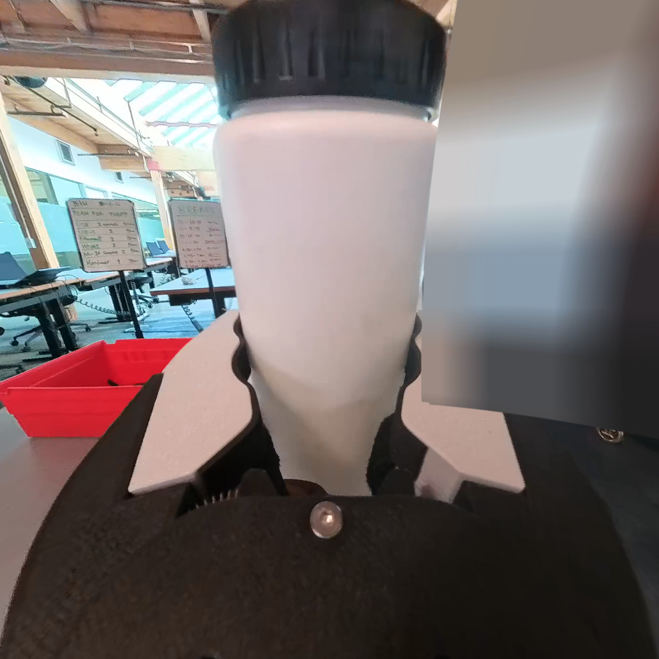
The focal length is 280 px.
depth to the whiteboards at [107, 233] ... 130 cm
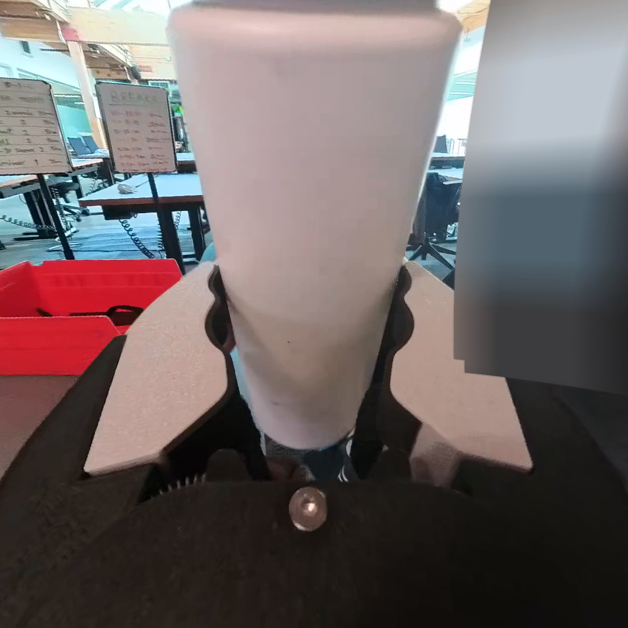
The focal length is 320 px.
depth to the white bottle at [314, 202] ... 8 cm
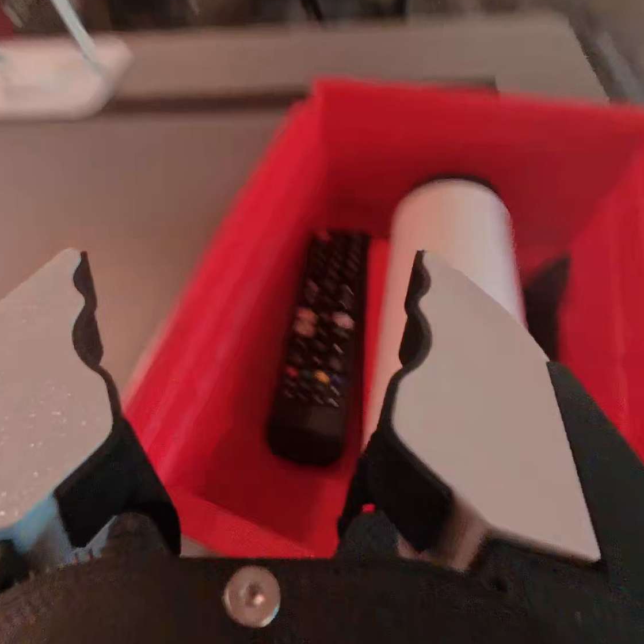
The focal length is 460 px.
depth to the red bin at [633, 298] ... 27 cm
